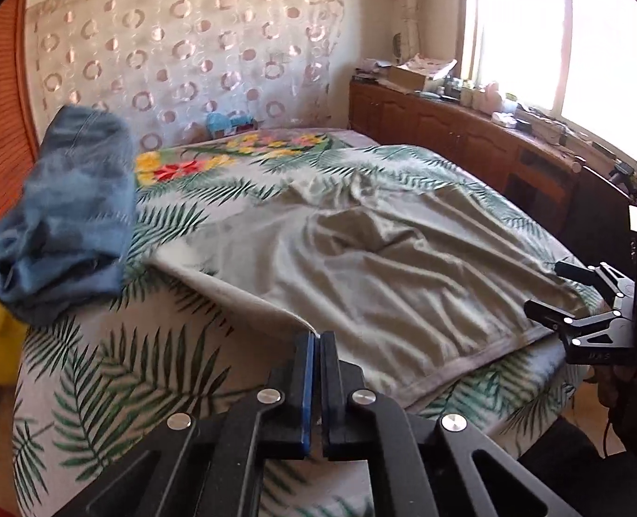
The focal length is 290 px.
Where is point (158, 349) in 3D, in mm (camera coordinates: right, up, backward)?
(-118, -66, -182)

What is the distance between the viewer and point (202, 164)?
1075 mm

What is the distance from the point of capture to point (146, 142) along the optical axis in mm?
1650

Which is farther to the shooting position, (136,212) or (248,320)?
(136,212)

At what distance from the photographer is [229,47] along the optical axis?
151.6cm

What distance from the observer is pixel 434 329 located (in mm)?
199

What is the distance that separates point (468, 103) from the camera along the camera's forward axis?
1.514m

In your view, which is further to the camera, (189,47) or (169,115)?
(169,115)

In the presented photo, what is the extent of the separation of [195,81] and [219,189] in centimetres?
178.7

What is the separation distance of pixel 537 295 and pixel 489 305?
71mm

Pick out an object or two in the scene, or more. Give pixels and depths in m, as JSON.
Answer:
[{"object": "leaf-print bed", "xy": [104, 377], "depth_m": 0.157}]

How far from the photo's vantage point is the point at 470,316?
0.683 ft

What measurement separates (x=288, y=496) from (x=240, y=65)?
2180 millimetres

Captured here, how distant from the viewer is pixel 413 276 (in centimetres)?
24.0

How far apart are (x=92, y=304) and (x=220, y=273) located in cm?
13.4

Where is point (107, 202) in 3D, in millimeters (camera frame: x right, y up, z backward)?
(-194, 54, -213)

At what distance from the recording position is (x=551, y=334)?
7.77 inches

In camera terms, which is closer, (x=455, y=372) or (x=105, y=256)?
(x=455, y=372)
